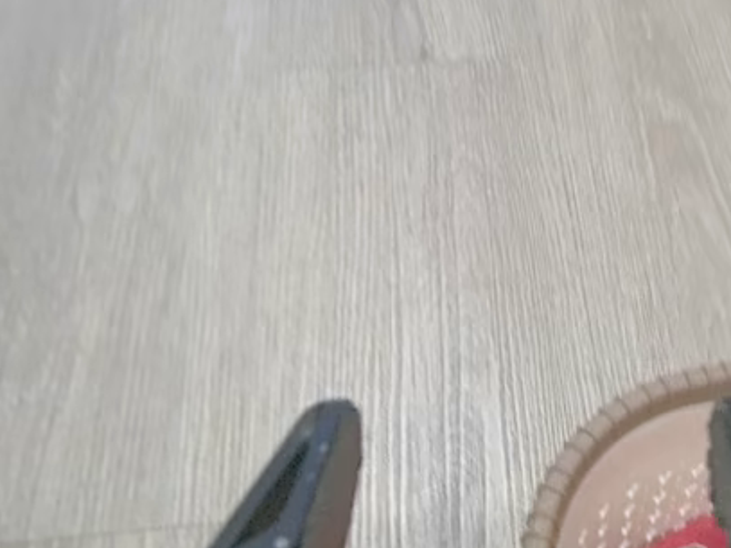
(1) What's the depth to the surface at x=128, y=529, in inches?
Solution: I'd estimate 17.3 inches.
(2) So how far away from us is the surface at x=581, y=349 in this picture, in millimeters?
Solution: 455 millimeters, roughly.
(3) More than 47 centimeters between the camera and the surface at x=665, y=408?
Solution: no
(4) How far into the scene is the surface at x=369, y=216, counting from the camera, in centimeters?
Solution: The surface at x=369, y=216 sits about 52.8 centimeters away.
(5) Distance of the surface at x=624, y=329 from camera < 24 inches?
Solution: yes
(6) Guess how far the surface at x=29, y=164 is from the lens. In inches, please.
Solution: 23.3 inches or so.
